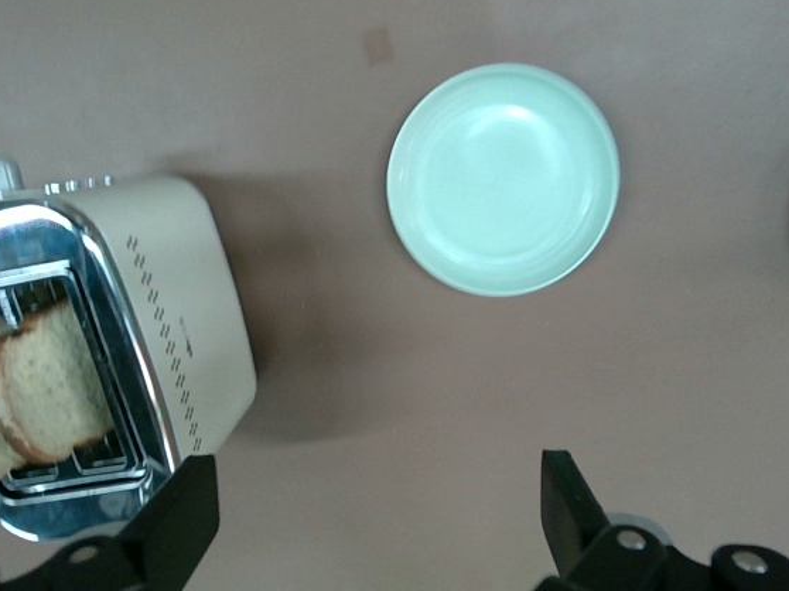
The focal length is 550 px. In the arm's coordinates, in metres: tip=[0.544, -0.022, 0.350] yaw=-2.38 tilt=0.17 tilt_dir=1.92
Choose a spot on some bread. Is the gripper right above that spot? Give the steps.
Bread: pixel (50, 386)
Spot straight below the gripper: (431, 234)
Offset right in the image: about -0.243 m
Offset up in the image: about -0.062 m
Image right, in the arm's axes = (cos(yaw), sin(yaw)) = (cos(-2.38), sin(-2.38)) = (-0.724, -0.690)
Image up, in the arm's axes = (-sin(yaw), cos(yaw)) = (0.690, -0.724)
Move = offset right * image right + offset up * image up = -0.243 * (-0.724, -0.690) + (-0.062) * (0.690, -0.724) = (0.133, 0.213) m
Target = tip + move = (0.544, -0.022) + (0.133, 0.213) = (0.677, 0.191) m
Length of the move = sqrt(0.133^2 + 0.213^2) = 0.251 m
Lined up (within 0.02 m)? 0.251 >= 0.02, so no
